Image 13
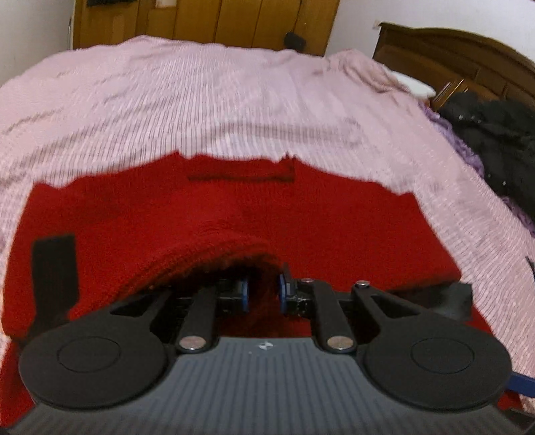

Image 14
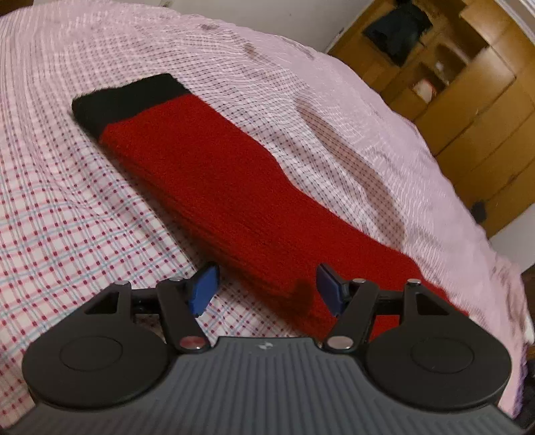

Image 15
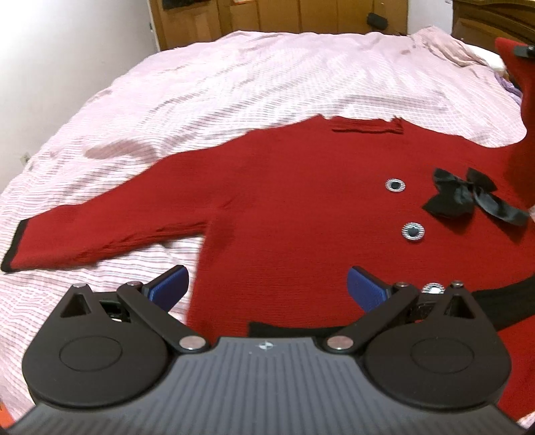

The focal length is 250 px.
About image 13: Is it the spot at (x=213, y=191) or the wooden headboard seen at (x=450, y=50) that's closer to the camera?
spot at (x=213, y=191)
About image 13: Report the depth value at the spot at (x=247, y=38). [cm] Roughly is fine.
203
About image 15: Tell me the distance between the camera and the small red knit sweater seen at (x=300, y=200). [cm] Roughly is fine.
27
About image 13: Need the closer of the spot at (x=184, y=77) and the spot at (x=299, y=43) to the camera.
spot at (x=184, y=77)
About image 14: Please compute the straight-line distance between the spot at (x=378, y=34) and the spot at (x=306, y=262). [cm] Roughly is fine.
320
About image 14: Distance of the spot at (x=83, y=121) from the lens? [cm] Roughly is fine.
13
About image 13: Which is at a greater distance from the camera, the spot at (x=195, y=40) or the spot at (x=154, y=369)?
spot at (x=195, y=40)
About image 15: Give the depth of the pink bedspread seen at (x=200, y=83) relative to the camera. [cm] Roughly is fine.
57
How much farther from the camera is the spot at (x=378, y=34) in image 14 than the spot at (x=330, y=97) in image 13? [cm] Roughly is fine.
163
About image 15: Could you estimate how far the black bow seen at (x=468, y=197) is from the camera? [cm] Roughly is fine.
24
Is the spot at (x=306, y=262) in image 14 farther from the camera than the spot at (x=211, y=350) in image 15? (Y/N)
Y
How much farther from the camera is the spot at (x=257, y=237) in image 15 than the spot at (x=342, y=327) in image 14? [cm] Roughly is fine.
18
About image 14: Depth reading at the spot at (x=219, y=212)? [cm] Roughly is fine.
15
